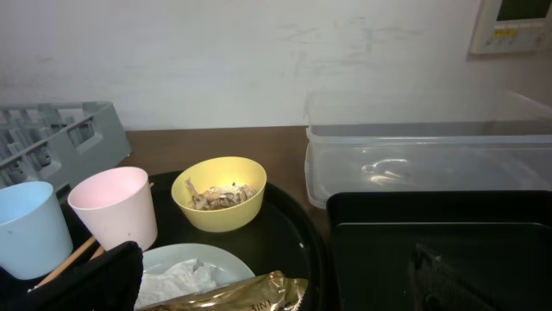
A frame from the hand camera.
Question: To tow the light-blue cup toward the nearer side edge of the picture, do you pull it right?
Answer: no

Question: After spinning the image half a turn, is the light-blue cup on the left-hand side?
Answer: no

